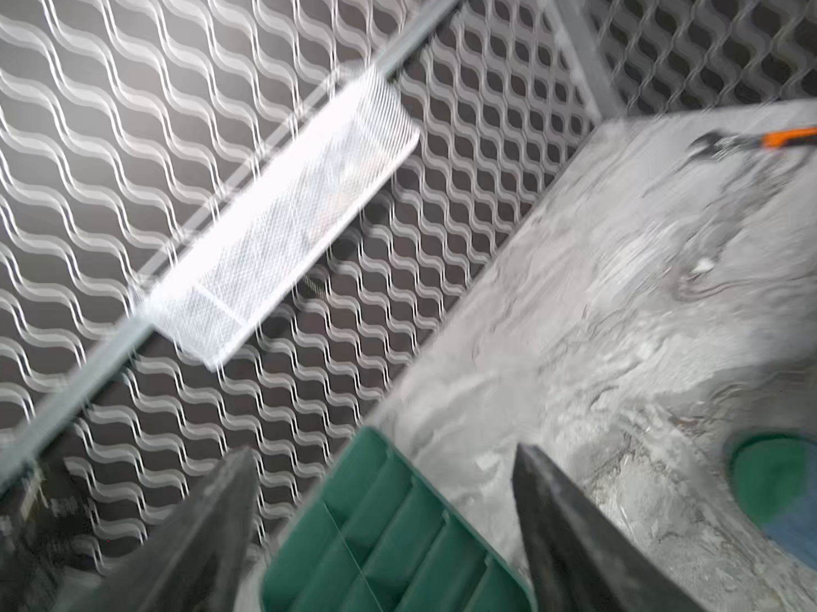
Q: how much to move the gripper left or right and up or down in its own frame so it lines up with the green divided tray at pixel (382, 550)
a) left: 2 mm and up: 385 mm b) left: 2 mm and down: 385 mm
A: b
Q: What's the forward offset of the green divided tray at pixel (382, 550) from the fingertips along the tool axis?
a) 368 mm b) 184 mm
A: b
